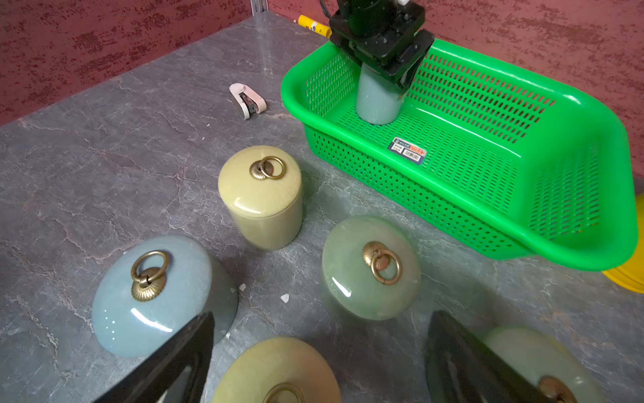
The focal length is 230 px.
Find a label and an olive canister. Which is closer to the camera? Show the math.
Label: at (401, 146), depth ≈ 36.5 cm
Olive canister: at (260, 175), depth ≈ 20.8 cm
Compare the depths: 20.8 < 36.5
Answer: olive canister
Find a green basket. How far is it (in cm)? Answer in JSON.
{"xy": [522, 181], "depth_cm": 33.7}
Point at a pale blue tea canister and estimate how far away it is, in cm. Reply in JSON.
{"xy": [166, 281], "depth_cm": 16.0}
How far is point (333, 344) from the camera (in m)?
0.225
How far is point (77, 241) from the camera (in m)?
0.267
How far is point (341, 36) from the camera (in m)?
0.301
